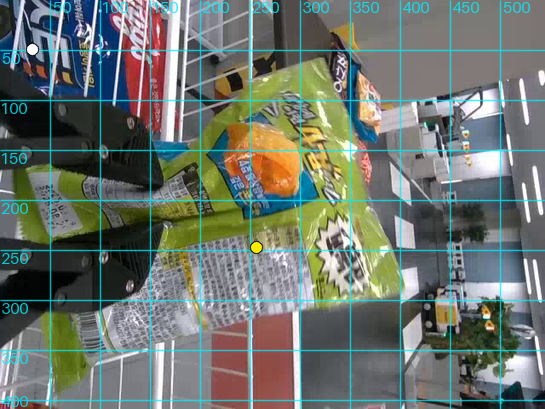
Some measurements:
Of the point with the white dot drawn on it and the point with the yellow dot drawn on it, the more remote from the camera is the point with the white dot drawn on it.
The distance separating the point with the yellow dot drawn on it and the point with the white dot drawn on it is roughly 265 mm.
